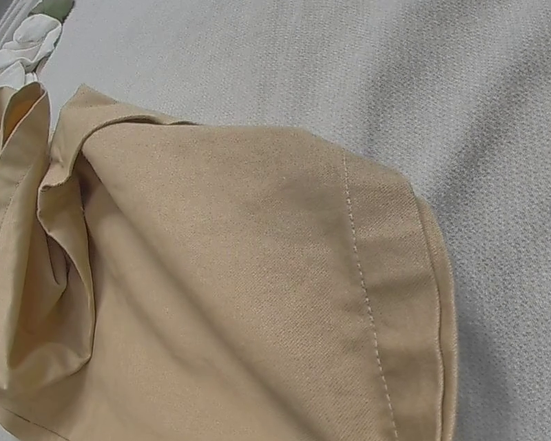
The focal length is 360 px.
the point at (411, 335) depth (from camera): 87 mm
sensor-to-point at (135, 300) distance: 170 mm
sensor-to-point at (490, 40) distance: 128 mm
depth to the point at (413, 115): 136 mm
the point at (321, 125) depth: 160 mm
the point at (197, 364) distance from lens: 144 mm
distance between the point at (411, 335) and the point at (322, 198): 48 mm
